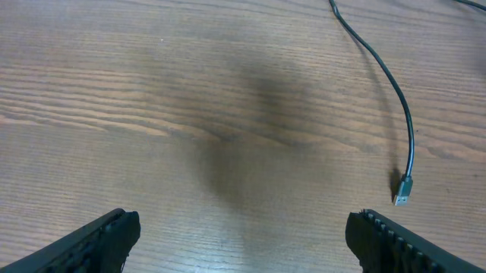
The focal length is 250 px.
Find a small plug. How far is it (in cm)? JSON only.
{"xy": [400, 199], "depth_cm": 26.2}
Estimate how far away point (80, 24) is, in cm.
34.3
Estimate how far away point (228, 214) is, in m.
0.261
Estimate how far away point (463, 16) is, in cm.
34.6
